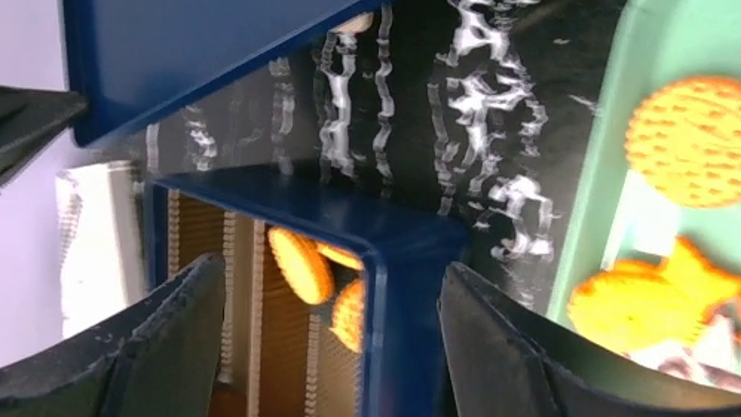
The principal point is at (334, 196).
> Using camera axes x right, y forward, z up, what displacement in cm would take the gripper's fingertips to the orange cookie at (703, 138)?
[13.3, 5.5, 4.0]
